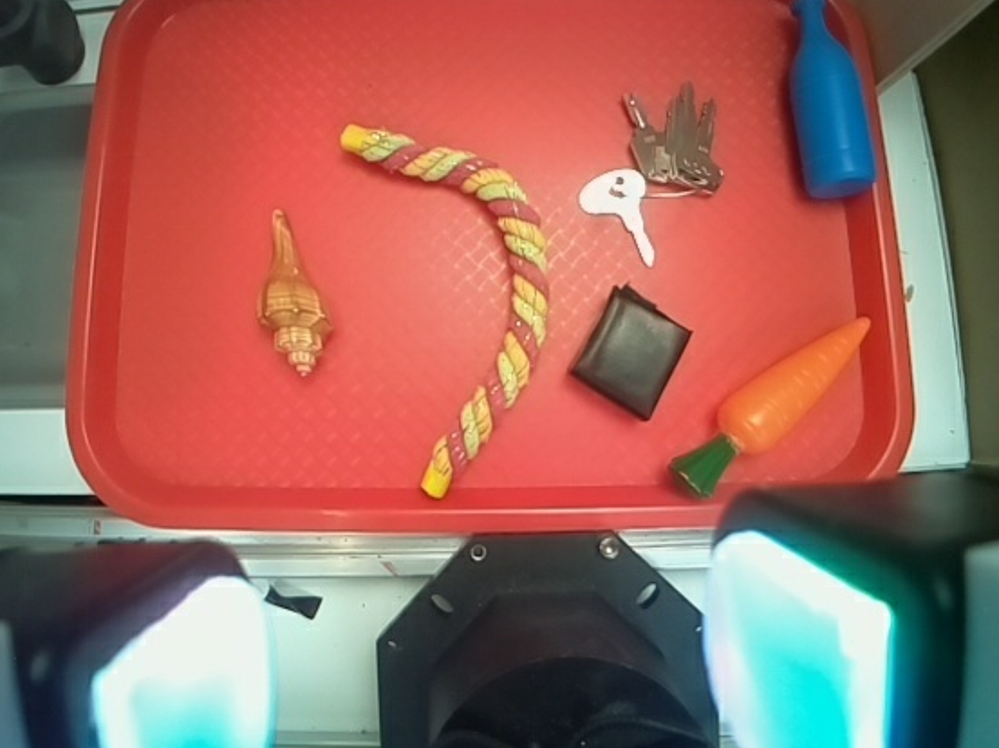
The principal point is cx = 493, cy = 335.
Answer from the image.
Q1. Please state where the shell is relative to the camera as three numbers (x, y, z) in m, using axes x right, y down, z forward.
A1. -0.092, -0.017, 0.270

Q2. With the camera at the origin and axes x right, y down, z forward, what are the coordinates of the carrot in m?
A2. 0.131, 0.032, 0.269

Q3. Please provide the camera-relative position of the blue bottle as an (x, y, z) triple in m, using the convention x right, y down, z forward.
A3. 0.171, -0.121, 0.295

